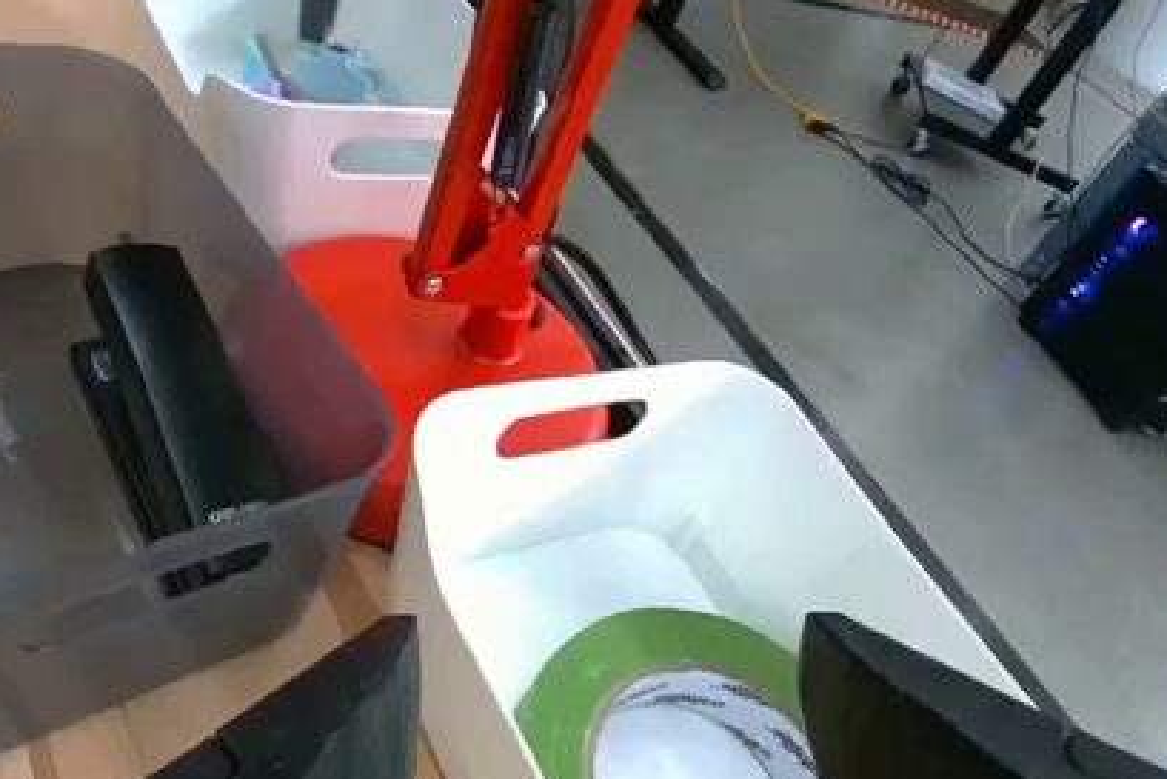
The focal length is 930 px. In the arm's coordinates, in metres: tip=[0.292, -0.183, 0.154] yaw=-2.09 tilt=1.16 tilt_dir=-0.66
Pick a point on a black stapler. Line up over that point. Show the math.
Black stapler: at (164, 406)
Going straight down, the gripper lands: below the image
Error right in the image ~ -0.087 m
Error up in the image ~ 0.137 m
Image right, in the arm's axes = (cos(yaw), sin(yaw)) = (cos(-2.09), sin(-2.09)) = (-0.496, -0.868)
Image up, in the arm's axes = (-sin(yaw), cos(yaw)) = (0.868, -0.496)
Move = error right * image right + error up * image up = -0.087 * (-0.496, -0.868) + 0.137 * (0.868, -0.496) = (0.162, 0.008) m
Target = tip + move = (0.292, -0.183) + (0.162, 0.008) = (0.454, -0.175) m
Length of the move = sqrt(0.162**2 + 0.008**2) = 0.162 m
Lined up to begin with (within 0.02 m)? 0.162 >= 0.02, so no
